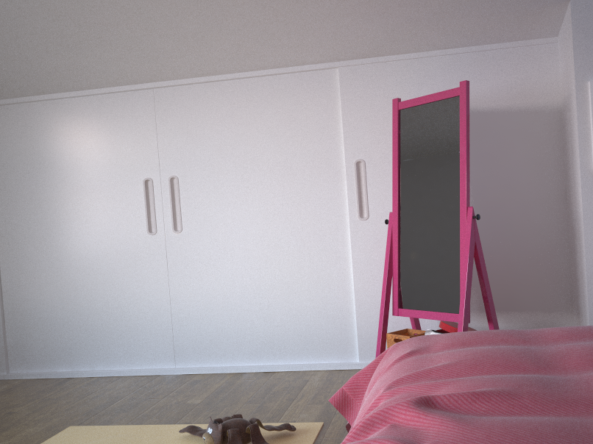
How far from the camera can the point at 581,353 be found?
175 centimetres

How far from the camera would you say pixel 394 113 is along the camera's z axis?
3417 mm

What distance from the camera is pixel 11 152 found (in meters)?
4.18

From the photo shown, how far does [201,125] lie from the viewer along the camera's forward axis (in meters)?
3.91

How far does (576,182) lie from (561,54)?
0.70m

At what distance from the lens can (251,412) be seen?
120 inches

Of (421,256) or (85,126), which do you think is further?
(85,126)

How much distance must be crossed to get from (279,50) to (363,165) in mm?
782

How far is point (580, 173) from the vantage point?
10.2ft

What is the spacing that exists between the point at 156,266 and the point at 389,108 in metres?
1.68

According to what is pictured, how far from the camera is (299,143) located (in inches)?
149

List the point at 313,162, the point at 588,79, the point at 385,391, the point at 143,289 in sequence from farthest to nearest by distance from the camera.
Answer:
the point at 143,289
the point at 313,162
the point at 588,79
the point at 385,391

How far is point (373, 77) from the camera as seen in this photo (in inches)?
145

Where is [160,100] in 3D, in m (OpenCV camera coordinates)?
(-0.82, -0.73, 3.96)

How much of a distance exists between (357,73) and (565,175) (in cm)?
127

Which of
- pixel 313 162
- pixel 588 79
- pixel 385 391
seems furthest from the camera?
pixel 313 162

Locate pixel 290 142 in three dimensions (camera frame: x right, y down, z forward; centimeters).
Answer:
(-3, -46, 380)

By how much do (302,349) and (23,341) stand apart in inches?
71.3

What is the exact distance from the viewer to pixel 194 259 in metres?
3.94

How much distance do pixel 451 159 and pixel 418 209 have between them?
1.03 feet

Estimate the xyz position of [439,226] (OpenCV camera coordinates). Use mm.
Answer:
(699, 23, 3153)

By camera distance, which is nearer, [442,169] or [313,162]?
[442,169]
